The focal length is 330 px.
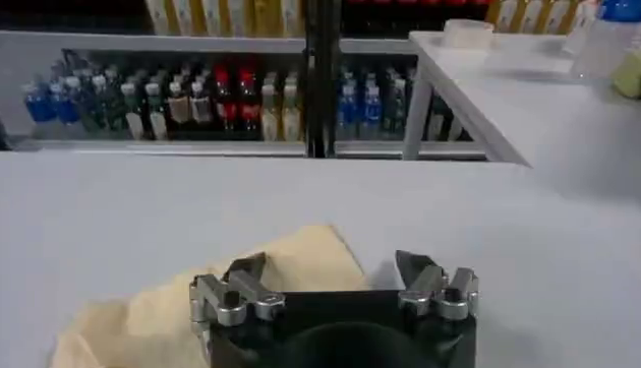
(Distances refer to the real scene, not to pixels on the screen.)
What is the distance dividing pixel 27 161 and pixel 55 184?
56mm

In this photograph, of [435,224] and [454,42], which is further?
[454,42]

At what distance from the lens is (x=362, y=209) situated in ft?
0.850

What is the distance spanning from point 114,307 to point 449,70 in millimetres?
575

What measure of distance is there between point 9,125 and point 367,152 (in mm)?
1171

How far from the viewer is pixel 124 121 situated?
3.494 ft

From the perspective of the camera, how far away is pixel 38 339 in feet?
0.566

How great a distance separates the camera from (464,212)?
261mm

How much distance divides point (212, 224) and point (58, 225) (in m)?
0.110

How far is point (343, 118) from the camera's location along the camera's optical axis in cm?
106.5

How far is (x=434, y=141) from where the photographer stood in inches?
43.60

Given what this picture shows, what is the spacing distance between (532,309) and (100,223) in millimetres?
295

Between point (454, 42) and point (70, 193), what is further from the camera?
point (454, 42)

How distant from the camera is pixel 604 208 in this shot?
0.901 feet

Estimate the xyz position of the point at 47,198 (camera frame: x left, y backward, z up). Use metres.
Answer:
(0.216, -0.260, -0.012)

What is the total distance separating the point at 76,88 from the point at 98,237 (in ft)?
3.254

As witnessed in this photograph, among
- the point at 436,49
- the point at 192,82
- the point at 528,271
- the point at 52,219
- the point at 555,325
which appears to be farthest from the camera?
the point at 192,82

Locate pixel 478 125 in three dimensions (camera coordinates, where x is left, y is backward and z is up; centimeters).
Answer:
(-20.7, -43.2, 7.6)

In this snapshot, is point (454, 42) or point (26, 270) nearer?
point (26, 270)

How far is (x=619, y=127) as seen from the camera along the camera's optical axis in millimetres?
410

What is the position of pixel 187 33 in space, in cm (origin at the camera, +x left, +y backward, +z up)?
(37.1, -92.9, 42.1)

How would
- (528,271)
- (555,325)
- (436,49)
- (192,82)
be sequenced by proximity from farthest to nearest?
(192,82)
(436,49)
(528,271)
(555,325)

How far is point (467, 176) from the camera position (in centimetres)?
29.9
